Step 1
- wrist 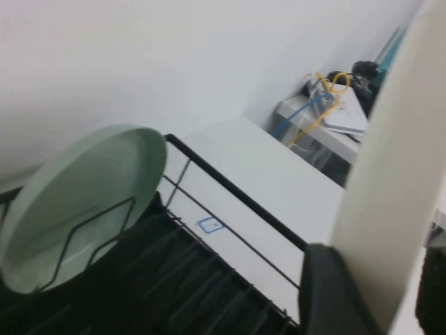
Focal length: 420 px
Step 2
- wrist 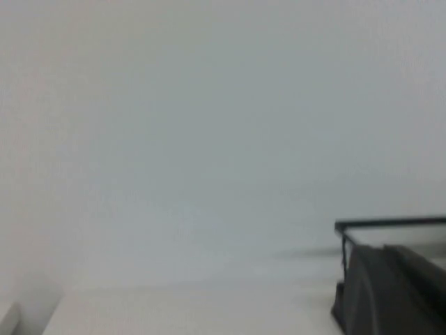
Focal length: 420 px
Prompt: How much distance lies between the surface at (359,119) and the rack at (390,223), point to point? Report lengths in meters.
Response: 0.141

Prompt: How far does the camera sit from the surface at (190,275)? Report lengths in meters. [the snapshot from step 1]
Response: 0.531

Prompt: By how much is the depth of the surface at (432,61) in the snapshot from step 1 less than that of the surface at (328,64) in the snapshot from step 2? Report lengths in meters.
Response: 0.437

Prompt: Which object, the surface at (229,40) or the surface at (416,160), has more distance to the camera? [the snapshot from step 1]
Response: surface at (229,40)

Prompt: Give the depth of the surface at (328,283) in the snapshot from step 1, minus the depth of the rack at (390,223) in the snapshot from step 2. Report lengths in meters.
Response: -0.425

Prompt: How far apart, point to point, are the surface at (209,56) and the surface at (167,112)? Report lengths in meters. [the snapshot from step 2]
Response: 0.086

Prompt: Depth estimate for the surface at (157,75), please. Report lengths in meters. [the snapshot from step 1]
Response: 0.531

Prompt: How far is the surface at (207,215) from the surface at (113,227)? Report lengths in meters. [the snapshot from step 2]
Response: 0.129

